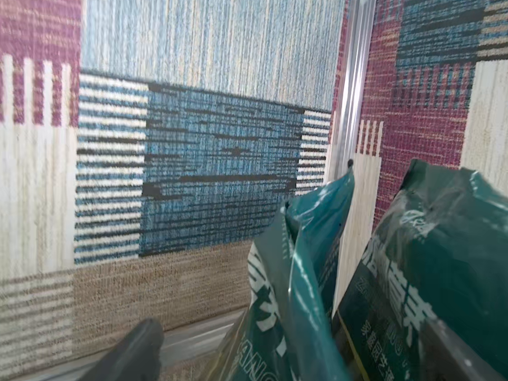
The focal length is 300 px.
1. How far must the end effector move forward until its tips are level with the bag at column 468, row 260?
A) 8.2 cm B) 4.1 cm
B)
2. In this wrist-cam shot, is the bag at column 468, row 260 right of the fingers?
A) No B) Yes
B)
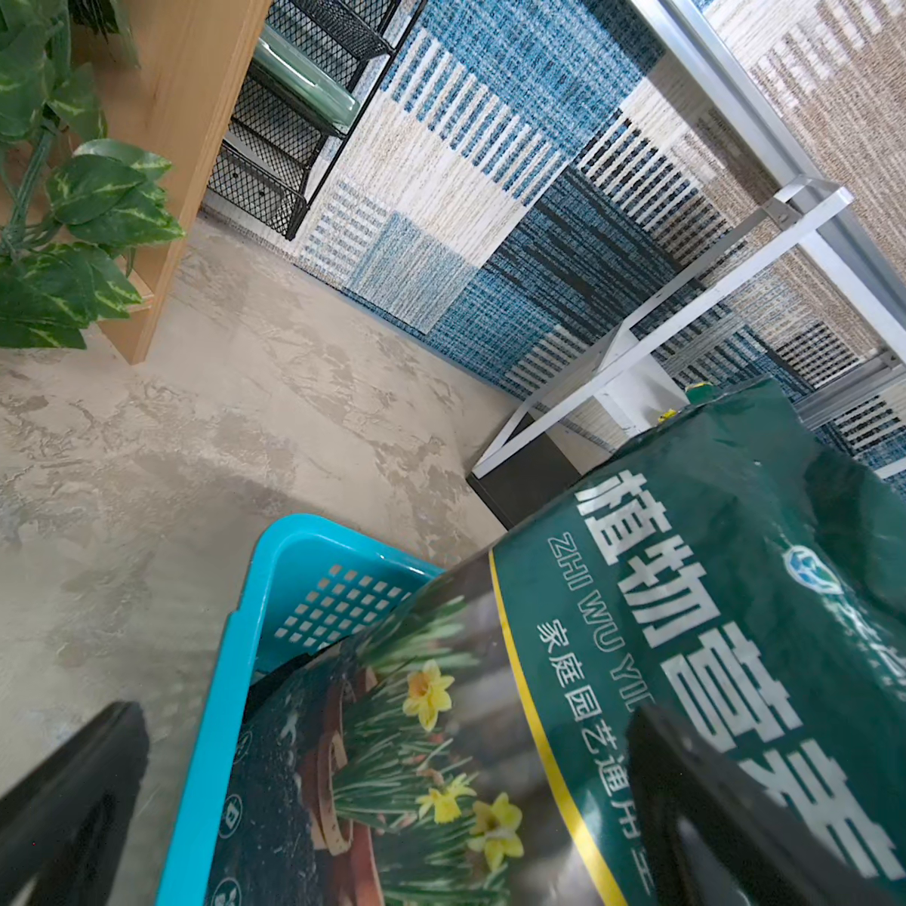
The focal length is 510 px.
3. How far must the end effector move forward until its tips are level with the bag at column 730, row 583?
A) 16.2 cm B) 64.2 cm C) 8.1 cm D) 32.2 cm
C)
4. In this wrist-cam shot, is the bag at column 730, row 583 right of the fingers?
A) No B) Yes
B)
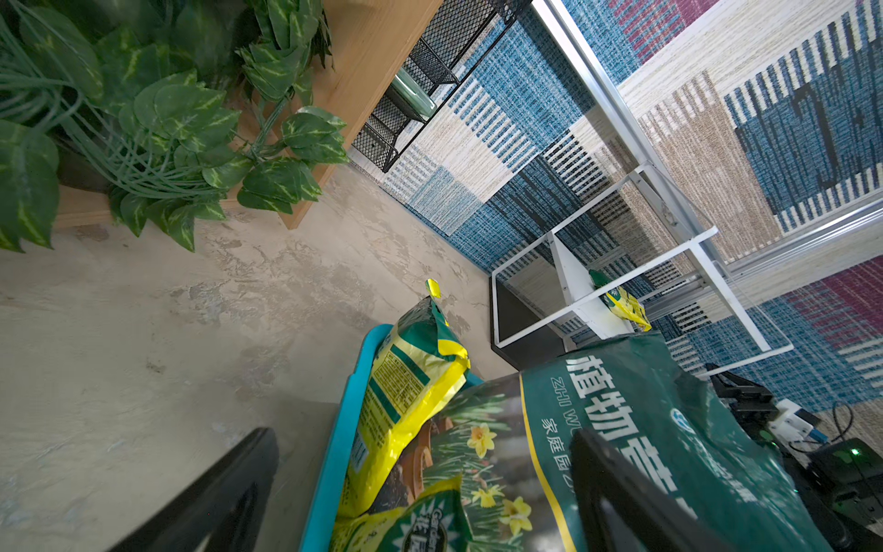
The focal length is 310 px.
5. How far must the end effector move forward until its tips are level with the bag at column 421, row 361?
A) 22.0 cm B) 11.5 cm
B)
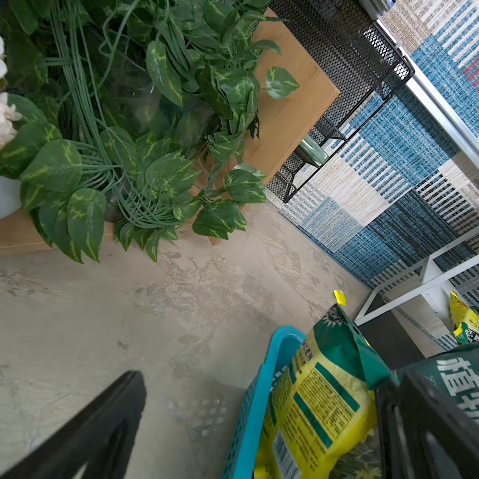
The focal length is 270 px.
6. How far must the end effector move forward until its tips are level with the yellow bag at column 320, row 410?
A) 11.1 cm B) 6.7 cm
B)
